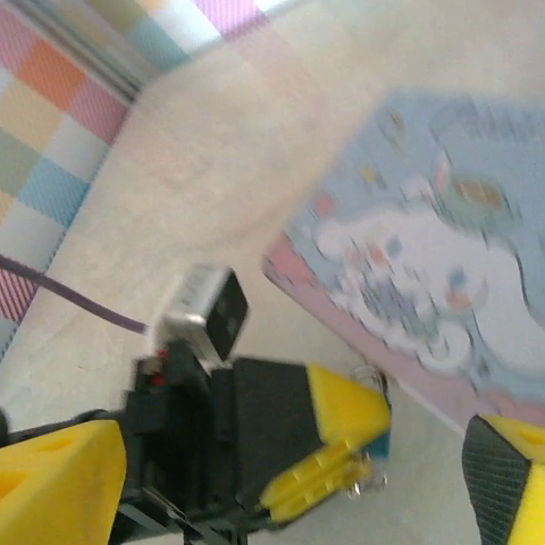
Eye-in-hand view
(1) In Hebrew reading order, which of the padlock at (380, 445) or the white cartoon dog at (462, 273) would be read first?
Solution: The white cartoon dog
(2) Suppose the image were accidentally flipped horizontally. Would the white cartoon dog at (462, 273) then show up to the right or left of the padlock at (380, 445)?
Solution: Left
